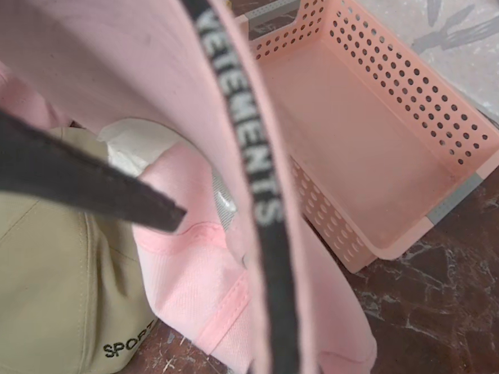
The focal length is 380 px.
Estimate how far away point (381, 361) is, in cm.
35.5
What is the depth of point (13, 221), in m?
0.26
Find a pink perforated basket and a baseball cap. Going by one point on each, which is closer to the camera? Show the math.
Pink perforated basket: at (392, 147), depth: about 47.7 cm
Baseball cap: at (48, 320), depth: about 27.4 cm
Compare the depths: 27.4 < 47.7
Answer: baseball cap
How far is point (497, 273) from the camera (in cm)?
41.8
